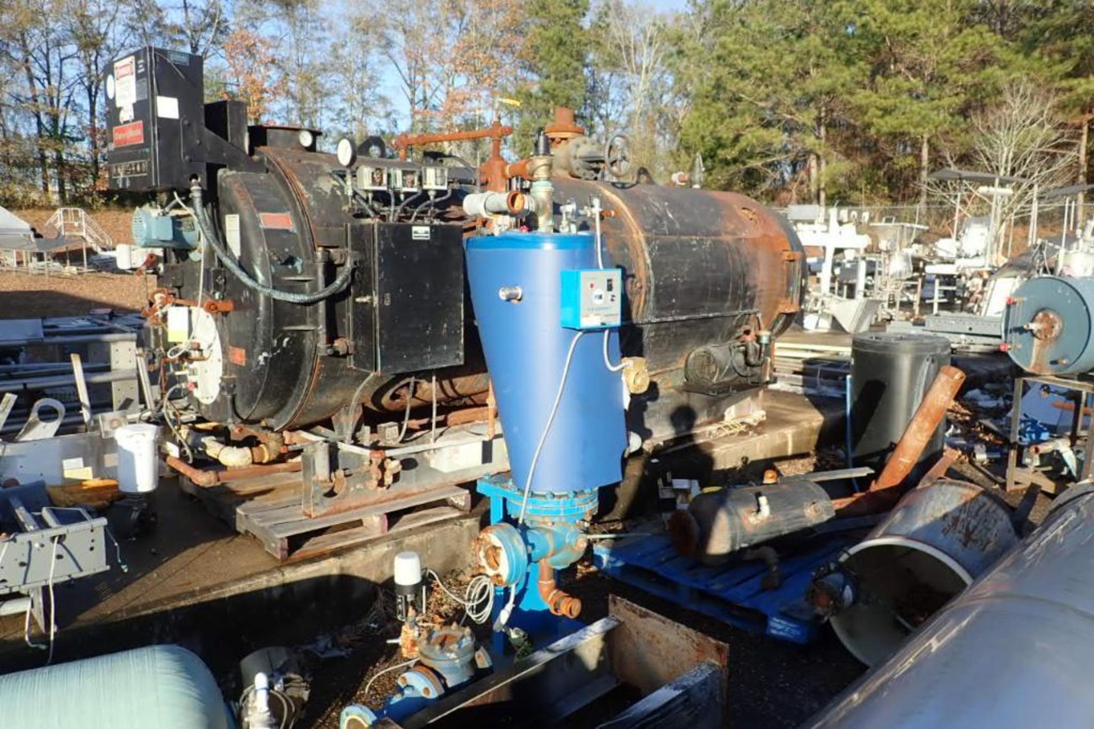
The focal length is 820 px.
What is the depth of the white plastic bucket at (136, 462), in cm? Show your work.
Endpoints: (135, 423), (139, 494)
Actual size ≈ 38.9 cm
Size in pixels = √((139 - 135)² + (494 - 423)²) = 71 px
Distance = focal length × actual size / size in pixels = 820 × 38.9 / 71 = 449.3 cm
